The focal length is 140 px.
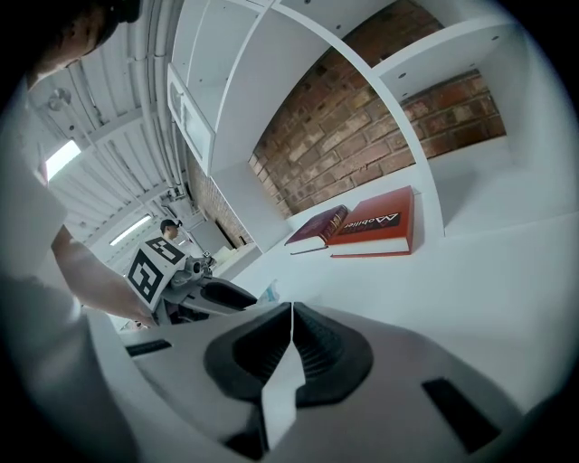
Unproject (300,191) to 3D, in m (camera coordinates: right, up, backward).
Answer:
(0.051, 0.230, -0.717)

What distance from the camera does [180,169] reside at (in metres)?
1.926

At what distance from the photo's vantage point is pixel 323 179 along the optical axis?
58.4cm

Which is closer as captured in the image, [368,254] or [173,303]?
[173,303]

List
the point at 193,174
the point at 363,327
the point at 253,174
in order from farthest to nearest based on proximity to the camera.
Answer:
the point at 193,174 > the point at 253,174 > the point at 363,327

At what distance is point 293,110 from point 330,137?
0.205 m

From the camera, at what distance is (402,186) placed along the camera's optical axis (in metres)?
0.317

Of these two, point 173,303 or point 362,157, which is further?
point 362,157

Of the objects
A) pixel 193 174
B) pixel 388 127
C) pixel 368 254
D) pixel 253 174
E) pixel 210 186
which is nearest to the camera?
pixel 368 254

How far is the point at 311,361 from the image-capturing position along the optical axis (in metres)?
0.074

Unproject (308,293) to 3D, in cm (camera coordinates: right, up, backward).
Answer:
(3.3, -11.3, -24.7)

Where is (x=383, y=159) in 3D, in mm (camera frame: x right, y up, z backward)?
(308, 250, -377)

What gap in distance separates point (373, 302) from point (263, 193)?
0.755 m

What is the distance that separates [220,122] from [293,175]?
1.386 ft

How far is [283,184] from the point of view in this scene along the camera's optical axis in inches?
30.46

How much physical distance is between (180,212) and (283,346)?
4.644m

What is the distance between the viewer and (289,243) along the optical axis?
0.450 meters

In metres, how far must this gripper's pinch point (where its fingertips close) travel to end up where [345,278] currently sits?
0.158

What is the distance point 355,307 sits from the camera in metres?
0.162

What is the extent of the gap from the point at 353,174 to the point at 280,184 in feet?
1.456

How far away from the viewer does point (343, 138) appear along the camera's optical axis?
42.3cm

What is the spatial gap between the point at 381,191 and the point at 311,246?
28.0 centimetres

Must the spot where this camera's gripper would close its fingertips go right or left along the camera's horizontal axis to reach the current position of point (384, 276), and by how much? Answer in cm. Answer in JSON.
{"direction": "right", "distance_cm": 14.5}

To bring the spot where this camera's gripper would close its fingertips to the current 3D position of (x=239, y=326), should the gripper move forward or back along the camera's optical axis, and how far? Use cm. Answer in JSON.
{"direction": "back", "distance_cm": 4.3}

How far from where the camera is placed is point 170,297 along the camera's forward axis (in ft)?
0.427

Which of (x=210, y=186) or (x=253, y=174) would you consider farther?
(x=210, y=186)

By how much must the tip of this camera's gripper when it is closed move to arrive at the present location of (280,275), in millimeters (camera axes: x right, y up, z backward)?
(-26, -67, -280)
